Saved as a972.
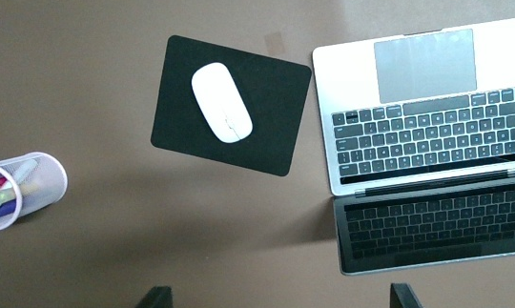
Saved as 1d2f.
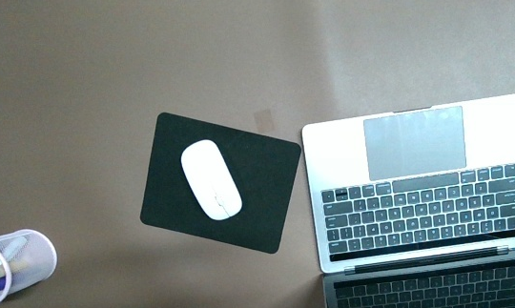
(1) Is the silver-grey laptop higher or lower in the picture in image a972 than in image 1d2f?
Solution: higher
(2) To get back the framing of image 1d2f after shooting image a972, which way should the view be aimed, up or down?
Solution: up
